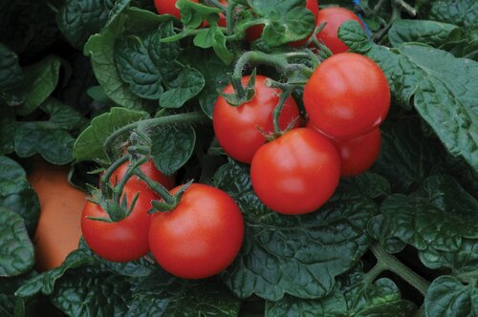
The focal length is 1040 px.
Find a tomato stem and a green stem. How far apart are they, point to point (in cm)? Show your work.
Tomato stem: at (397, 268), depth ≈ 36.3 cm
Green stem: at (158, 123), depth ≈ 37.1 cm
Gap across the image ≈ 9.8 cm
Depth gap = 37.1 - 36.3 = 0.8 cm
Straight-line distance = sqrt(gap across the image^2 + depth gap^2) = sqrt(9.8^2 + 0.8^2) = 9.8 cm
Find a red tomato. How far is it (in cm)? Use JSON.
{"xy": [197, 233], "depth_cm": 34.2}
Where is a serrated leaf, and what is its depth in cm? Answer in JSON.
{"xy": [293, 243], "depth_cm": 36.7}
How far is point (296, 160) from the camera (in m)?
0.334
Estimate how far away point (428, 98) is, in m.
0.341
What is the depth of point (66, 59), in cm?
49.2
